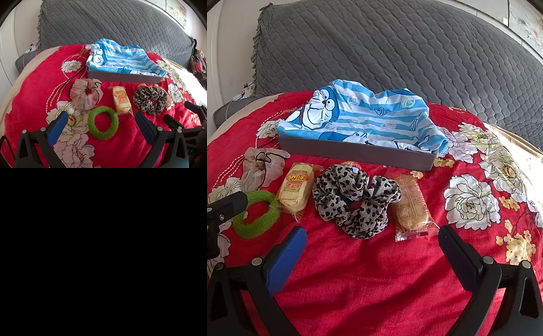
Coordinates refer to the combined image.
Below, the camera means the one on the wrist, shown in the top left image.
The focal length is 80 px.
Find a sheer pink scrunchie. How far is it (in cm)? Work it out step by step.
Position in the image: (86, 95)
Opposite edges: (69, 95), (103, 94)
Size in the image = sqrt((103 - 69)**2 + (95 - 94)**2) = 34 px
Real size ~ 9.0 cm
Distance from the camera = focal length * real size / size in the image = 80 * 9.0 / 34 = 21.2 cm
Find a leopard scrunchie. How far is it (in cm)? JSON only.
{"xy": [150, 100], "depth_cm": 18.2}
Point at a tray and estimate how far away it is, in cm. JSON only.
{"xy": [123, 77], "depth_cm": 26.5}
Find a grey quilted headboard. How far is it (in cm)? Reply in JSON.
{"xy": [110, 23], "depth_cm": 48.3}
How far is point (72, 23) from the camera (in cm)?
45.1
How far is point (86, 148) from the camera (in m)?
0.121
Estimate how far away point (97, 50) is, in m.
0.331
